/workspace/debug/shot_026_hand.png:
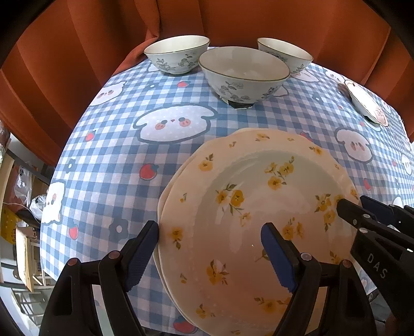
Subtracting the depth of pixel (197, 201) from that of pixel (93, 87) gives 23 cm.
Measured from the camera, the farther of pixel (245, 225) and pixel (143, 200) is pixel (143, 200).
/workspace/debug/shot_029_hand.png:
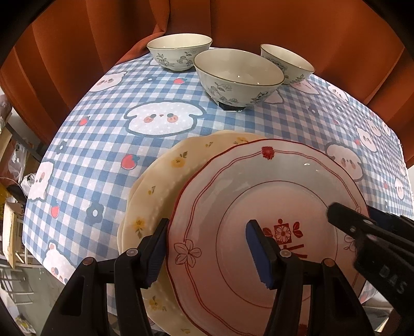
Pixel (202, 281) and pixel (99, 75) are 61 cm apart.
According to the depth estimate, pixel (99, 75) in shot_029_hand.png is 35 cm from the camera.
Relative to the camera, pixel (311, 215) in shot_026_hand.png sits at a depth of 13 cm.
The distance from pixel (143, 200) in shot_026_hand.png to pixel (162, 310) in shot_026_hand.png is 13 cm.
